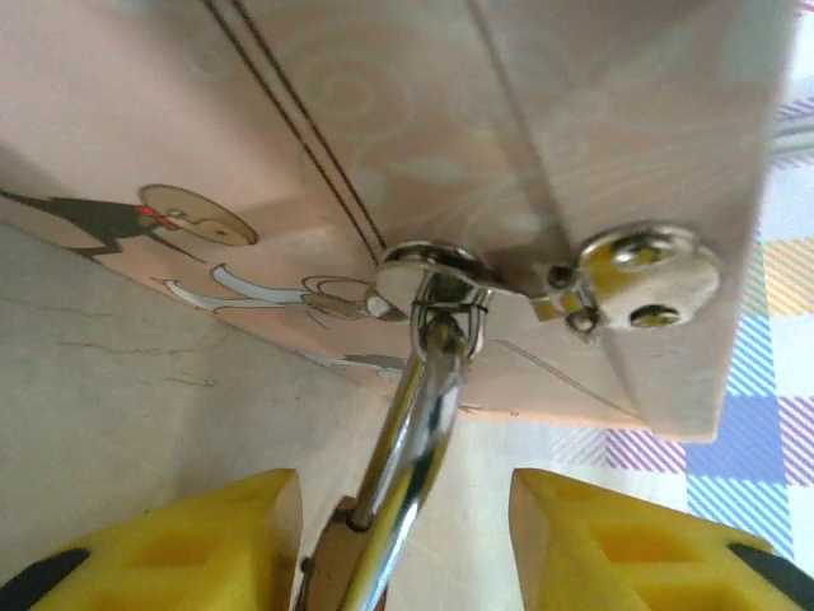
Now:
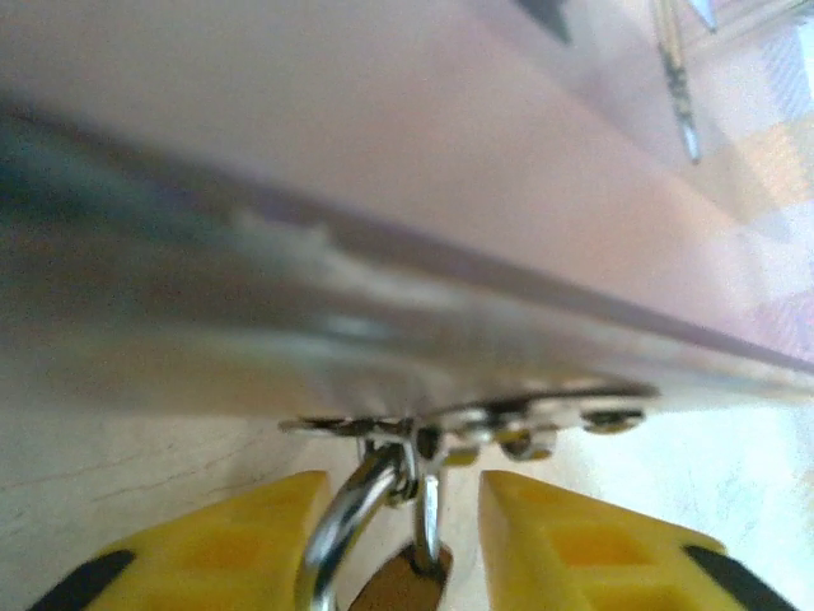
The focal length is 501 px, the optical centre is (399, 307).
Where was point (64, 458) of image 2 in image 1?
[45, 290]
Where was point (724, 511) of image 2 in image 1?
hidden
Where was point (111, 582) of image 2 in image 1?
on the gripper
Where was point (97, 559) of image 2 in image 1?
on the gripper
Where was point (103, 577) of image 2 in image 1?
on the gripper
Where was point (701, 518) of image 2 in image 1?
hidden
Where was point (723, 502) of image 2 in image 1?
hidden
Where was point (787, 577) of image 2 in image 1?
out of view
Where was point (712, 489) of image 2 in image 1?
hidden
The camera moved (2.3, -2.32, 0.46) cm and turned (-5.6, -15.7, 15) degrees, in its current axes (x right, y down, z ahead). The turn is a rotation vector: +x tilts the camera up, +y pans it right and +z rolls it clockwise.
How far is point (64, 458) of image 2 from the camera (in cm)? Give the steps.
Match in image 1: (45, 290)
Lens distortion: small
Without the rotation = (45, 290) rotated by (5.6, 15.7, -15) degrees = (220, 310)
Parallax in x = 220 - 64 = 156 px
Pixels from centre = 220 - 399 = -179 px
Depth = (focal length · move right - pixels from centre · move ahead) / parallax = (501 · 2.3 - (-179) · 0.46) / 156 = (1152.3 - (-82.34)) / 156 = 1234.64 / 156 = 7.9 cm
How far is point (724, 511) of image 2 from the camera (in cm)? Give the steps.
Match in image 1: hidden, so can't triangulate
Depth by eye ≈ 26.5 cm
